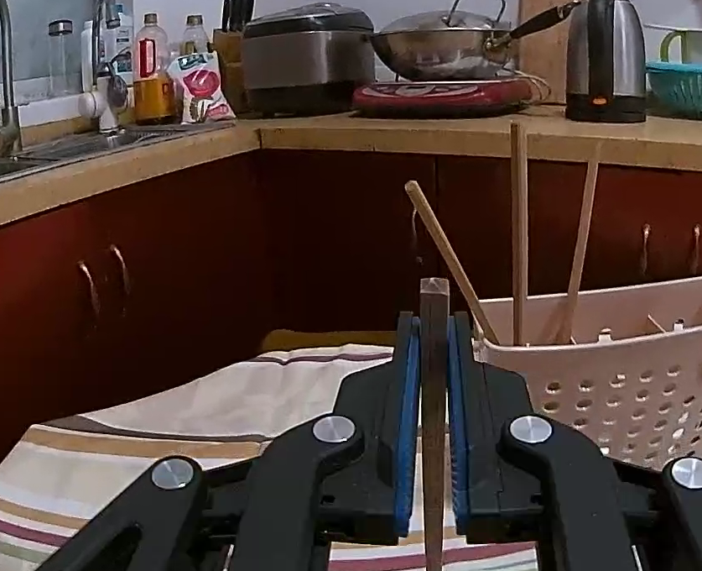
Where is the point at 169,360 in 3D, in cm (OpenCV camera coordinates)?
(-30.3, 13.0, 81.9)

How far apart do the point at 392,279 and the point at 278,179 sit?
283 mm

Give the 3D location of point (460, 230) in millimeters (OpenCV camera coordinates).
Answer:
(170, -85, 790)

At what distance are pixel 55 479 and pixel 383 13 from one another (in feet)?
4.377

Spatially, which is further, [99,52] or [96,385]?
[99,52]

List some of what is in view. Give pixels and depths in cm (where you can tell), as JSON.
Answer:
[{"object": "pale pink perforated basket", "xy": [636, 390], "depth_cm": 26.0}, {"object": "counter", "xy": [602, 138]}]

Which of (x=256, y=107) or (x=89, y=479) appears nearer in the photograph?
(x=89, y=479)

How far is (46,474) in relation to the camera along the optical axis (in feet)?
1.210

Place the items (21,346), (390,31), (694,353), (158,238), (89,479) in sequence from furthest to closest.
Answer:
1. (390,31)
2. (158,238)
3. (21,346)
4. (89,479)
5. (694,353)

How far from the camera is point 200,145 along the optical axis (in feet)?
2.658

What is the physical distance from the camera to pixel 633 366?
0.252 m

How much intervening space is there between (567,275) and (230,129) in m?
0.630

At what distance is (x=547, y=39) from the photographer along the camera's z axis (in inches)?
40.19

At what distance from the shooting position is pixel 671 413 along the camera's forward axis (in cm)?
26.9

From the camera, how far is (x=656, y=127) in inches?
27.56

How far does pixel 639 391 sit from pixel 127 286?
0.687m

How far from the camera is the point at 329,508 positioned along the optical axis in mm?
72

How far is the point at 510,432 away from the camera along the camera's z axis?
0.079 meters
